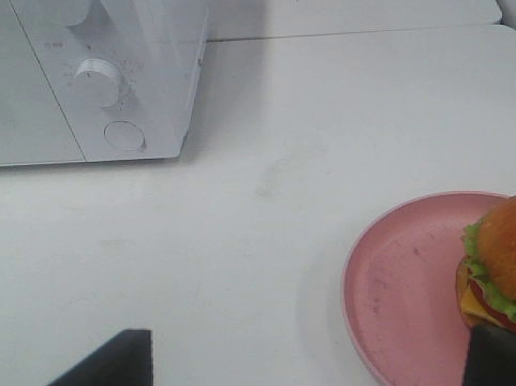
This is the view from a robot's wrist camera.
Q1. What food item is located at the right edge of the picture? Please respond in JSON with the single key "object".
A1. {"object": "burger"}

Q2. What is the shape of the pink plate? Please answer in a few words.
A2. Round

Q3. do i go right to grab the pink plate @ (394, 302)?
A3. yes

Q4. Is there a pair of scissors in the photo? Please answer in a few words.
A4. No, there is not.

